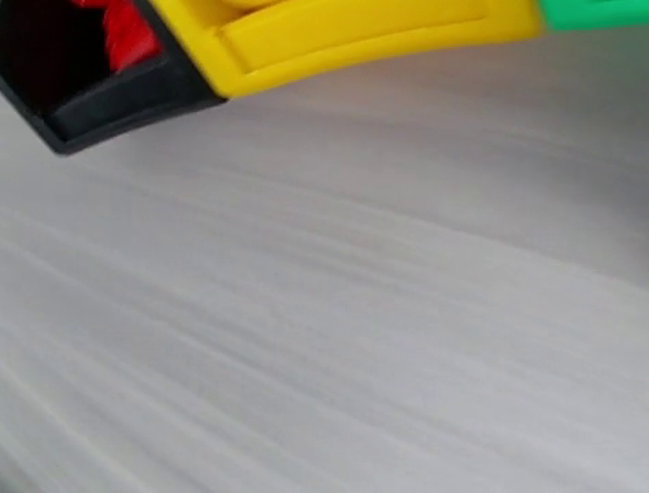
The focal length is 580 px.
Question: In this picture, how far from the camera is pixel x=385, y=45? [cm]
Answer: 17.3 cm

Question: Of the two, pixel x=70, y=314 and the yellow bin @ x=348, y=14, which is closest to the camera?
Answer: The yellow bin @ x=348, y=14

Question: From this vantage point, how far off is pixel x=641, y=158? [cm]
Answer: 16.0 cm

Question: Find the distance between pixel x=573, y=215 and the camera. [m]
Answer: 0.173 m

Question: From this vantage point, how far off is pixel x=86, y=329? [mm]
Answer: 308 mm

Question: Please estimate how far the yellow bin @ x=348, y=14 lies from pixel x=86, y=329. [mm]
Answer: 232 mm

